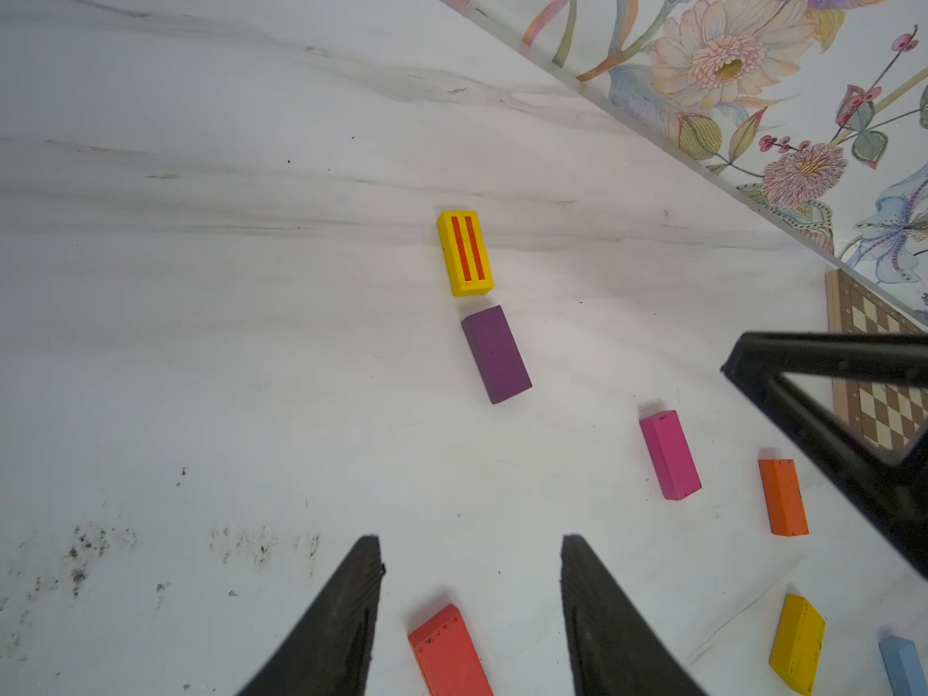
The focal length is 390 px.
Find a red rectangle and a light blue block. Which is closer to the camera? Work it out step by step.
Red rectangle: pixel (449, 653), depth: about 21.1 cm
Light blue block: pixel (905, 665), depth: about 35.1 cm
Depths: 21.1 < 35.1
Closer: red rectangle
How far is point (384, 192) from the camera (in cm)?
28.1
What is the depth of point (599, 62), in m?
0.411
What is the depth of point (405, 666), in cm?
21.4
